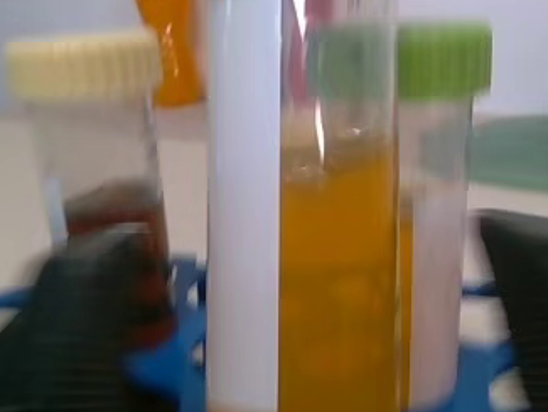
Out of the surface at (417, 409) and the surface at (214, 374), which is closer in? The surface at (214, 374).
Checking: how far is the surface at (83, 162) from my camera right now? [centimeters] ~14.4 centimeters.
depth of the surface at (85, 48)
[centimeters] ~13.6 centimeters.
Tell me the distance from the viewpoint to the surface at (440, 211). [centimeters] ~12.6 centimeters.
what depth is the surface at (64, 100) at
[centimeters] ~13.8 centimeters.
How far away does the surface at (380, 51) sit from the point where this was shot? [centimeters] ~8.8 centimeters.
